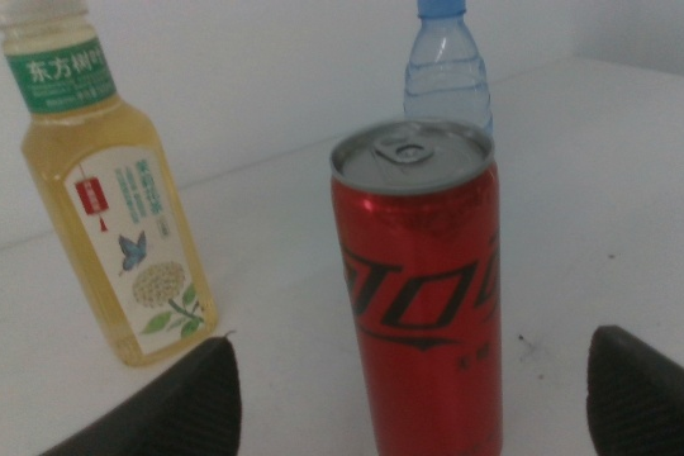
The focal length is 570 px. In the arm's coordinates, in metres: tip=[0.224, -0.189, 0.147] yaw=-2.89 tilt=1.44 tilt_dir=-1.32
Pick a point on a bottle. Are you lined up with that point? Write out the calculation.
Bottle: at (90, 146)
Going straight down, the gripper lands: below the image
Error right in the image: about -0.145 m
Error up in the image: about 0.167 m
Image right, in the arm's axes = (cos(yaw), sin(yaw)) = (cos(-2.89), sin(-2.89)) = (-0.969, -0.249)
Image up, in the arm's axes = (-sin(yaw), cos(yaw)) = (0.249, -0.969)
Move = error right * image right + error up * image up = -0.145 * (-0.969, -0.249) + 0.167 * (0.249, -0.969) = (0.182, -0.126) m
Goal = tip + move = (0.224, -0.189) + (0.182, -0.126) = (0.406, -0.315) m
Length of the move = sqrt(0.182^2 + (-0.126)^2) = 0.221 m
Lined up (within 0.02 m)? 0.221 >= 0.02, so no
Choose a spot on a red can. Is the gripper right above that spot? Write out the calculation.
Red can: at (413, 183)
Going straight down, the gripper lands: below the image
Error right in the image: about 0.002 m
Error up in the image: about 0.068 m
Image right, in the arm's axes = (cos(yaw), sin(yaw)) = (cos(-2.89), sin(-2.89)) = (-0.969, -0.249)
Image up, in the arm's axes = (-sin(yaw), cos(yaw)) = (0.249, -0.969)
Move = error right * image right + error up * image up = 0.002 * (-0.969, -0.249) + 0.068 * (0.249, -0.969) = (0.015, -0.066) m
Goal = tip + move = (0.224, -0.189) + (0.015, -0.066) = (0.239, -0.255) m
Length of the move = sqrt(0.015^2 + (-0.066)^2) = 0.068 m
Lined up (within 0.02 m)? 0.068 >= 0.02, so no
